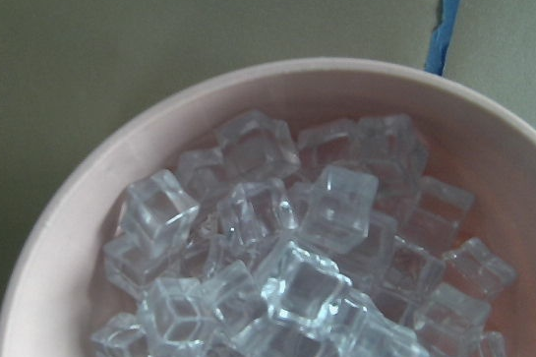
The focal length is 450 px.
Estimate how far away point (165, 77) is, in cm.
22.7
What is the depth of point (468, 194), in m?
0.179
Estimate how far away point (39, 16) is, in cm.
22.3
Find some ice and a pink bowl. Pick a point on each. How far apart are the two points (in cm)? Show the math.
Ice: at (334, 224), depth: about 16.0 cm
Pink bowl: at (485, 150), depth: about 15.4 cm
Difference in the image plane: about 5.6 cm
Depth difference = 16.0 - 15.4 = 0.6 cm
Straight-line distance = sqrt(difference in the image plane^2 + depth difference^2) = sqrt(5.6^2 + 0.6^2) = 5.6 cm
